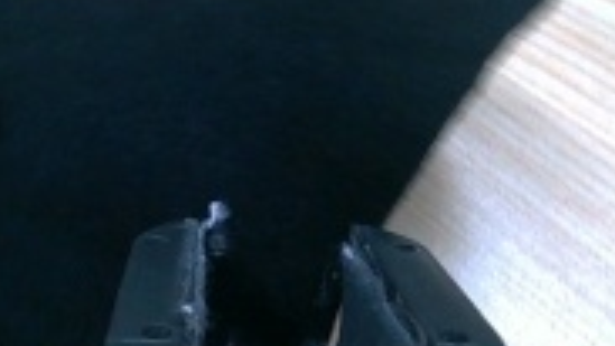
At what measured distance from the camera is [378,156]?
4.12 inches

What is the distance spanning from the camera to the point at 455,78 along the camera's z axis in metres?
0.11

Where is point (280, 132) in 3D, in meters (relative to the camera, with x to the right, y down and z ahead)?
(-0.005, -0.006, 0.120)

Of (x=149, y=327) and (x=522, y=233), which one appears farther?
(x=522, y=233)

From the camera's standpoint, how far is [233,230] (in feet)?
0.32

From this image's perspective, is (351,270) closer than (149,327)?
No

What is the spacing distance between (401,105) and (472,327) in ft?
0.15

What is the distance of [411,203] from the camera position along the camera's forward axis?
0.14 m

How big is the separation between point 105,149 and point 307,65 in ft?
0.12

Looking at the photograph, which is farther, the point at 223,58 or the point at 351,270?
the point at 223,58

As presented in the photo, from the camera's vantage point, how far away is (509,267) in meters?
0.14

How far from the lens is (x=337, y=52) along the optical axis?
0.12m

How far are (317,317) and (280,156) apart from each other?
0.092 feet

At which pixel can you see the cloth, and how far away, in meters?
(226, 112), 0.120 meters

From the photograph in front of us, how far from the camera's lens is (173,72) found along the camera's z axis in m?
0.12

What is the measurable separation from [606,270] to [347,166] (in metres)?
0.06

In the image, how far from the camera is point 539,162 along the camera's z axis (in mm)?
148

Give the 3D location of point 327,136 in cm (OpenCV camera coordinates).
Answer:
(0.2, -0.5, 10.7)
